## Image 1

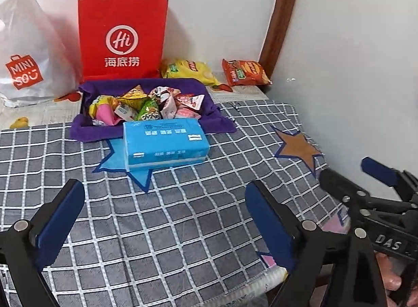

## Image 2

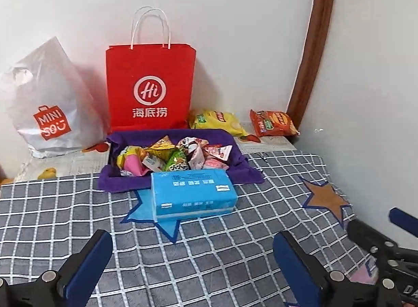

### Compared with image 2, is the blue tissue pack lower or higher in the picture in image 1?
higher

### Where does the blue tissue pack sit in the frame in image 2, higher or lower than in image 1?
lower

